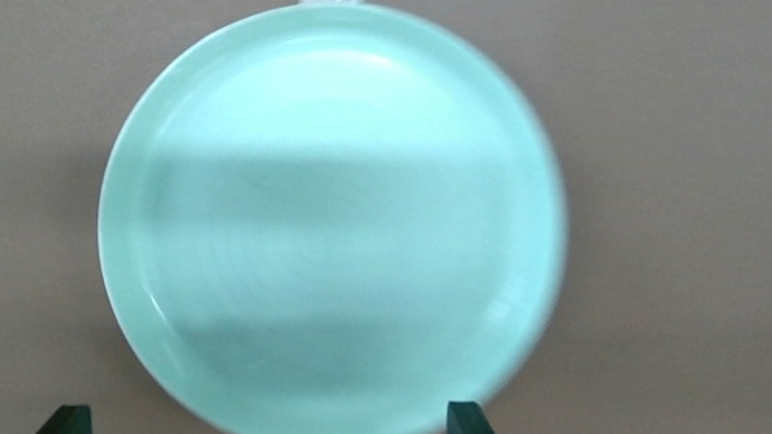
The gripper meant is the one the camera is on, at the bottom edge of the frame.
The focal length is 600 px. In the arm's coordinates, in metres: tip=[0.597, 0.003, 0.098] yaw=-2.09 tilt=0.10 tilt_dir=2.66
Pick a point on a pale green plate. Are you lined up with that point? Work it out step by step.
Pale green plate: at (331, 206)
Spot straight below the gripper: (282, 292)
Offset right in the picture ≈ 0.022 m
Offset up in the picture ≈ 0.037 m
Picture right, in the arm's axes = (cos(yaw), sin(yaw)) = (cos(-2.09), sin(-2.09)) = (-0.496, -0.868)
Picture up, in the arm's axes = (-sin(yaw), cos(yaw)) = (0.868, -0.496)
Move = offset right × picture right + offset up × picture up = 0.022 × (-0.496, -0.868) + 0.037 × (0.868, -0.496) = (0.021, -0.037) m
New position = tip + move = (0.597, 0.003) + (0.021, -0.037) = (0.618, -0.034) m
Distance to move = √(0.021² + (-0.037)²) = 0.043 m
Lined up (within 0.02 m)? 0.043 ≥ 0.02, so no
